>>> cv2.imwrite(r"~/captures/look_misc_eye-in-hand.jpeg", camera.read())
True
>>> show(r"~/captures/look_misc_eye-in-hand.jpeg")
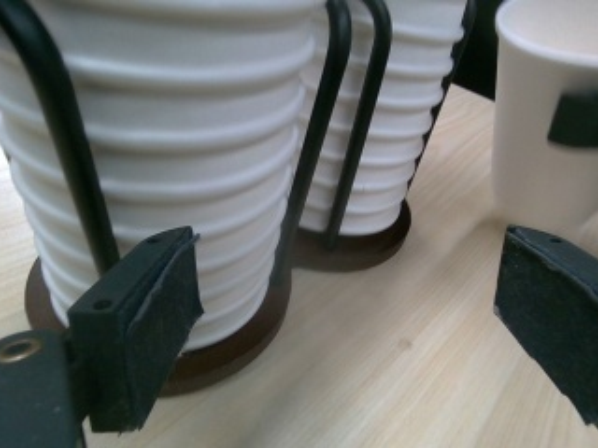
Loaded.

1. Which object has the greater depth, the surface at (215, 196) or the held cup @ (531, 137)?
The held cup @ (531, 137) lies farther out.
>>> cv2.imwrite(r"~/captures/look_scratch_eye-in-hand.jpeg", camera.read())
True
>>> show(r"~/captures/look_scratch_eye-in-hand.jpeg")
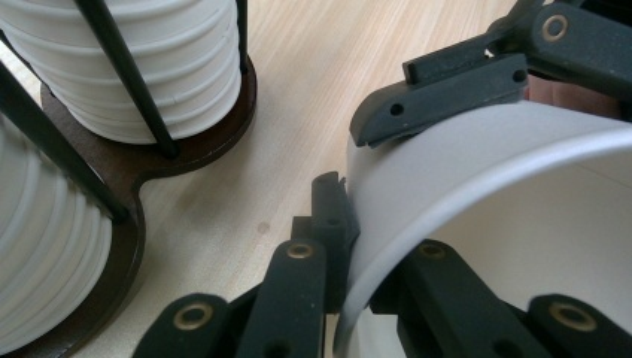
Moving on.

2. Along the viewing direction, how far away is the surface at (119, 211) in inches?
Around 5.4 in.
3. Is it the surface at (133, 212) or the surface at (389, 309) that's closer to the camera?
The surface at (389, 309) is closer.
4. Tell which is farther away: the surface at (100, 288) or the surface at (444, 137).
the surface at (100, 288)
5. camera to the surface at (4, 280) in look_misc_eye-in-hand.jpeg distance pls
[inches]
Around 6.8 in.
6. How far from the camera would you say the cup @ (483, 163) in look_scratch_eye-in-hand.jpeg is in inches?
2.5 in or so.
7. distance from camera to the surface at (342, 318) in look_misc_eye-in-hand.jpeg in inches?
About 7.4 in from the camera.
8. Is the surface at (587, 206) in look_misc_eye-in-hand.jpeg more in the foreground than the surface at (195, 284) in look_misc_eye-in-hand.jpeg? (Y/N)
N
